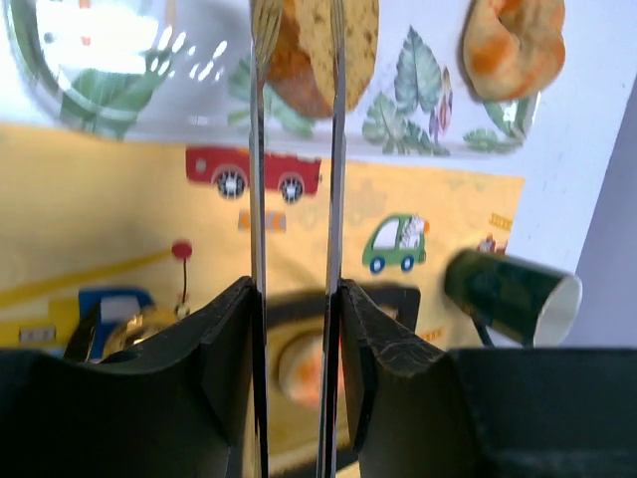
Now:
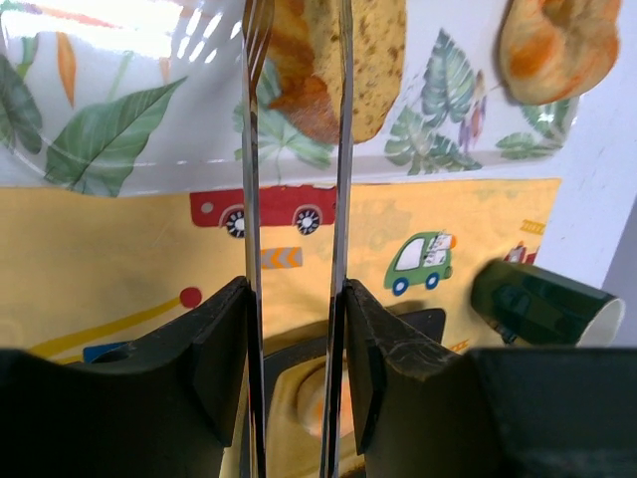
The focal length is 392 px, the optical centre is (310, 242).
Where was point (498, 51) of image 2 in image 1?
[461, 51]
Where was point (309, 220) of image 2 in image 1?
[292, 187]
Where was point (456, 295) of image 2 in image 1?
[430, 280]
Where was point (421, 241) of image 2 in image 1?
[396, 223]
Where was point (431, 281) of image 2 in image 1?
[406, 263]
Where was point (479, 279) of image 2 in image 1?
[452, 267]
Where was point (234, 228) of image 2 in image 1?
[224, 186]
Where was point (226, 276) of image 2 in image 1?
[215, 233]
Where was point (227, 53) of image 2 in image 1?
[224, 25]
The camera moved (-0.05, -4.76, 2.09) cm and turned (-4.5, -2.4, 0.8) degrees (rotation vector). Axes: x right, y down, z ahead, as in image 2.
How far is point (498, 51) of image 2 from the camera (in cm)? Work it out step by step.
Match in image 1: (461, 51)
Lens distortion: small
Corrected for the turn = (461, 51) rotated by (4.5, 2.4, -0.8) degrees = (484, 5)
Parallax in y = 5 − 51 = -46 px
Pixels from centre = 5 − 242 = -237 px
Depth = (focal length × move down − pixels from centre × move ahead) ÷ parallax = (392 × (-4.76) − (-237) × 2.09) ÷ (-46) = (-1865.92 − (-495.33)) ÷ (-46) = -1370.59 ÷ (-46) = 29.8 cm
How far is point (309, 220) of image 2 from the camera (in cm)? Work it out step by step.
Match in image 1: (292, 187)
Lens distortion: small
Corrected for the turn = (292, 187) rotated by (4.5, 2.4, -0.8) degrees = (307, 155)
Parallax in y = 155 − 220 = -65 px
Pixels from centre = 155 − 242 = -87 px
Depth = (focal length × move down − pixels from centre × move ahead) ÷ parallax = (392 × (-4.76) − (-87) × 2.09) ÷ (-65) = (-1865.92 − (-181.83)) ÷ (-65) = -1684.09 ÷ (-65) = 25.9 cm
